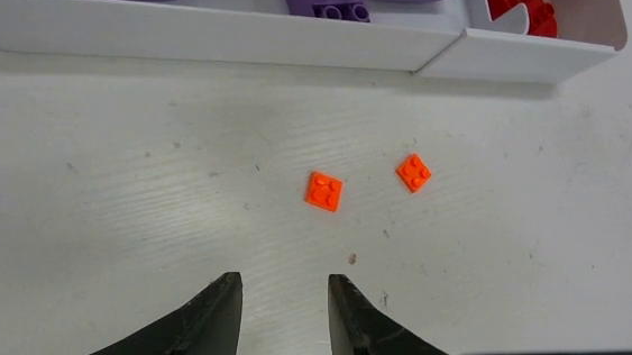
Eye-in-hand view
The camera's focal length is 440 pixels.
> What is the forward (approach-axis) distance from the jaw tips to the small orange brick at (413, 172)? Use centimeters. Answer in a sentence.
The small orange brick at (413, 172) is 9.5cm ahead.
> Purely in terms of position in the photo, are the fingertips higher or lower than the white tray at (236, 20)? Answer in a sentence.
The fingertips are lower in the photo.
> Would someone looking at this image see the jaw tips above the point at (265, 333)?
Yes.
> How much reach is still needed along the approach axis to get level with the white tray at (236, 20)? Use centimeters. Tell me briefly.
Around 9.5cm forward.
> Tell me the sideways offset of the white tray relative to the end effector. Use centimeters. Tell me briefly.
Best guess: 2.2cm to the left.
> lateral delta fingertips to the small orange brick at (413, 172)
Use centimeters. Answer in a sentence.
My estimate is 6.4cm to the right.
